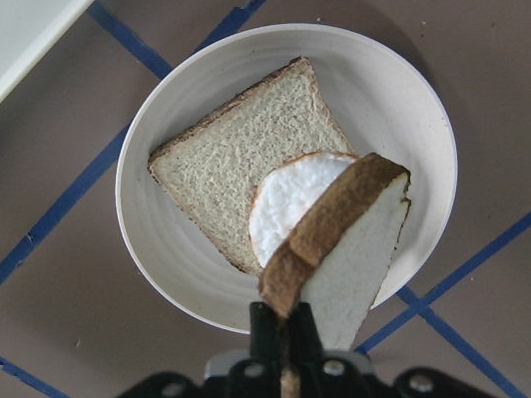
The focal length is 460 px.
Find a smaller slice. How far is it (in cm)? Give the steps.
Location: (244, 165)
Edges: (195, 222), (326, 105)
Apparent size = √((326 - 195)² + (222 - 105)²) = 176 px
Physical size ≈ 10.2 cm
Depth = focal length · physical size / apparent size = 460 · 10.2 / 176 = 26.7 cm
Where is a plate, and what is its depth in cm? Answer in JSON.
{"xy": [402, 114], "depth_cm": 26.6}
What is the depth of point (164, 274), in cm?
28.8
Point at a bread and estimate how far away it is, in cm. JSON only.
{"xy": [354, 242], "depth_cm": 16.4}
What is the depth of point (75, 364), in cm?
33.7
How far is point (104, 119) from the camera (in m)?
0.27
